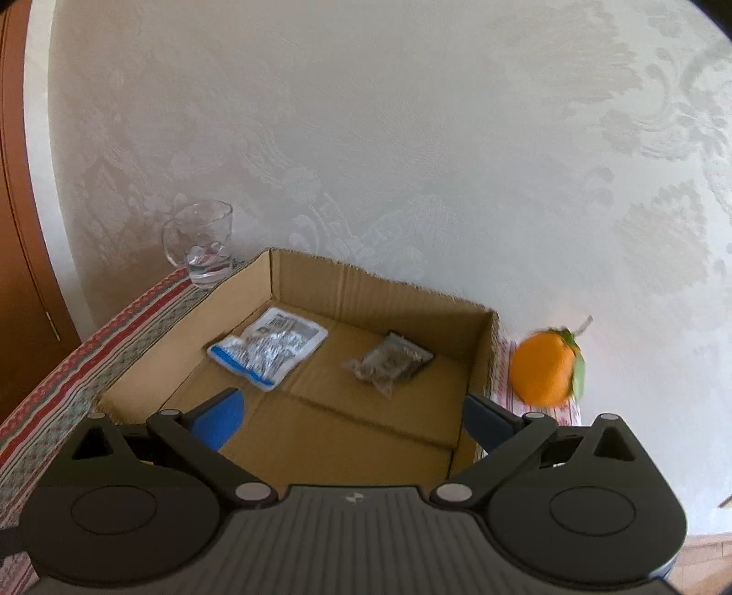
When point x=492, y=327 and point x=501, y=386 are compared by distance to the camera, the closer is point x=492, y=327.
Looking through the camera, the white packet at x=270, y=350 is about 0.307 m away.
Along the camera's viewing axis, the box at x=380, y=293 is 0.343 m out.
The z-distance from the camera to point x=177, y=138 is 0.394 m.
In this photo, of point x=100, y=309 and point x=524, y=348, the more distant one is point x=100, y=309.
The 3D distance between the box at x=380, y=293 and the white packet at x=270, y=350 comes to 0.122 m.
